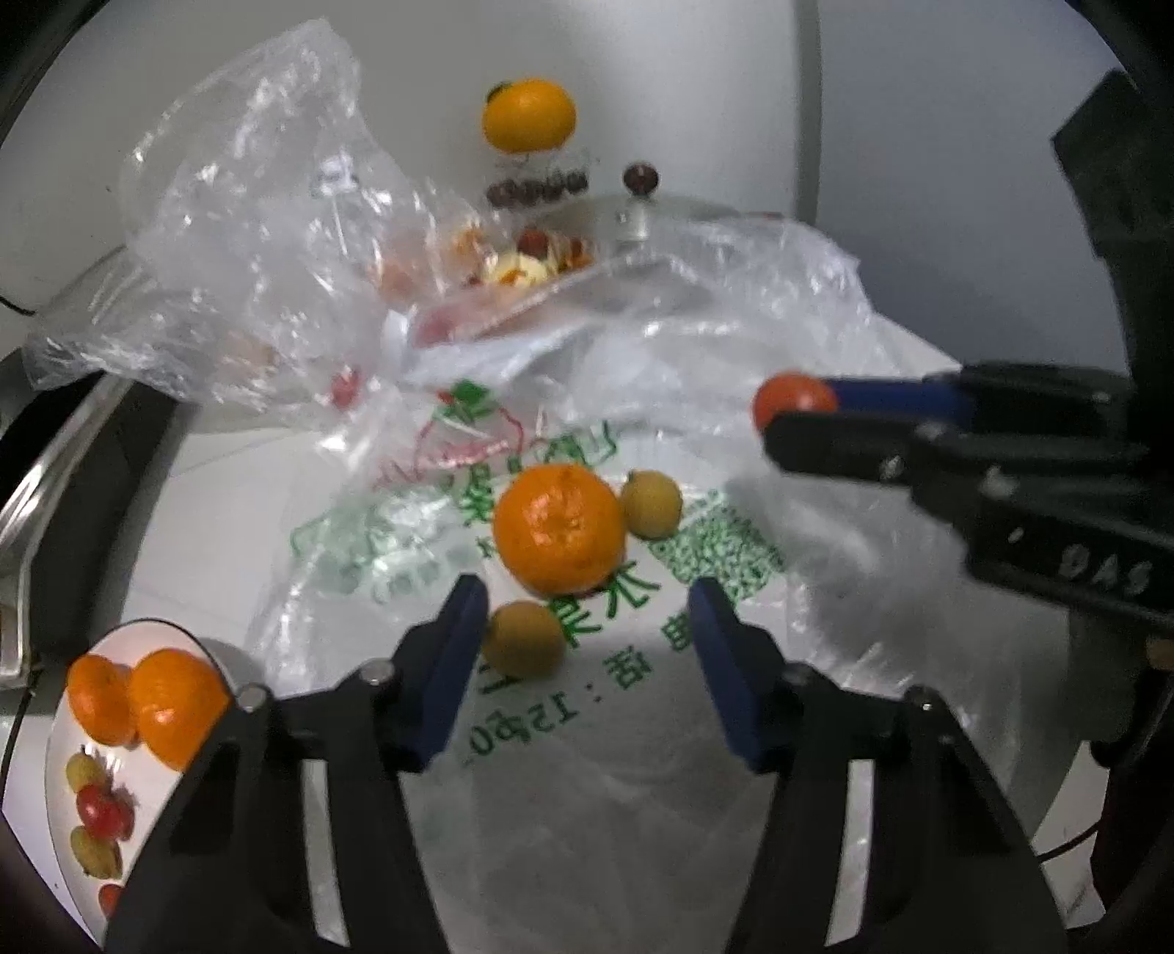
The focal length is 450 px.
Input: To slide the orange near <560, 531> away from the tomato near <784, 392>, which way should I push it, left or right, from the camera's view?
A. right B. left
Output: B
Input: To make the orange near <560, 531> bump the tomato near <784, 392> by a sideways shove, should the shove go leftward or rightward, as the camera sees it?
A. leftward B. rightward
Output: B
